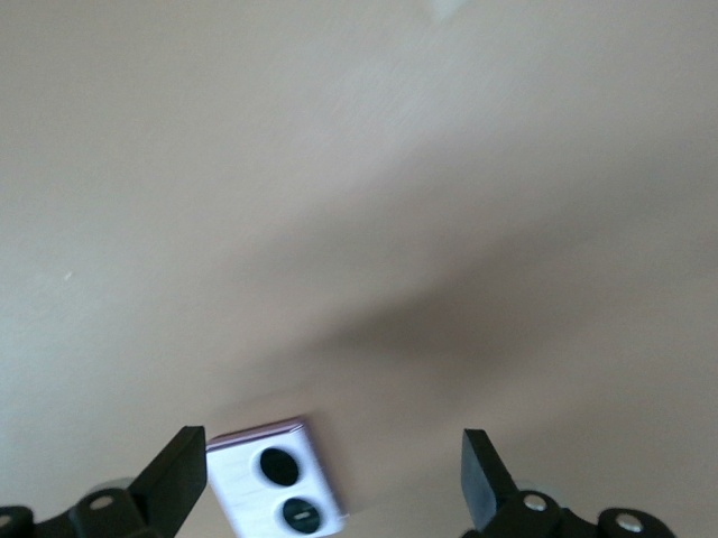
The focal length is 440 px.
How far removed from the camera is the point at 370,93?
8.97 inches

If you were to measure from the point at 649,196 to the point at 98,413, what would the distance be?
1.222 ft

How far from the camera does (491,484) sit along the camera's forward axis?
0.114 m

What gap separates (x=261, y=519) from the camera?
295 millimetres

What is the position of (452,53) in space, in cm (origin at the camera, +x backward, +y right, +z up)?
(-21.8, 4.5, 11.2)

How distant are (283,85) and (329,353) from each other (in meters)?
0.158

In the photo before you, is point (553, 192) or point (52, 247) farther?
point (52, 247)

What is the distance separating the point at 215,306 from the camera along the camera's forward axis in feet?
0.894

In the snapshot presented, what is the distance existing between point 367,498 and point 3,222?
29.7 centimetres

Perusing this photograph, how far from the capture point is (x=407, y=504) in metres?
0.297

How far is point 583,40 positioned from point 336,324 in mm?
199

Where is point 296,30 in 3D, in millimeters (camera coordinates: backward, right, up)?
(-223, -34, 125)

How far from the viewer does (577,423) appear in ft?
0.872

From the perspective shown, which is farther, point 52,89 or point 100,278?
point 100,278

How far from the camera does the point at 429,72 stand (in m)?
0.222

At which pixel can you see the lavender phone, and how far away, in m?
[277,479], 0.284 m

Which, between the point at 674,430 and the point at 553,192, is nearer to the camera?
the point at 553,192

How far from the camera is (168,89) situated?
23.7 centimetres
